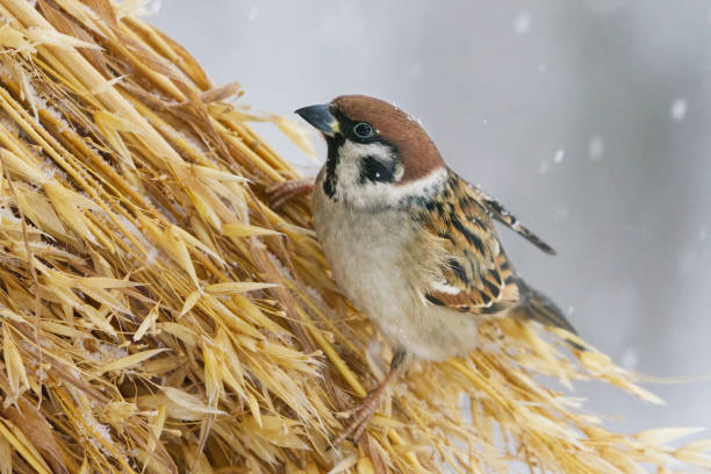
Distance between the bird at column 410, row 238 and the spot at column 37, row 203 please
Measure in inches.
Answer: 4.6
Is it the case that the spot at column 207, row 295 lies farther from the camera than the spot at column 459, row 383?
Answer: no
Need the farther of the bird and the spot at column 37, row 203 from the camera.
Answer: bird
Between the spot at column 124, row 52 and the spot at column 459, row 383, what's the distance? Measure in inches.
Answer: 5.0
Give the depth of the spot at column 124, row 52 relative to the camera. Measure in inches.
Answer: 11.7
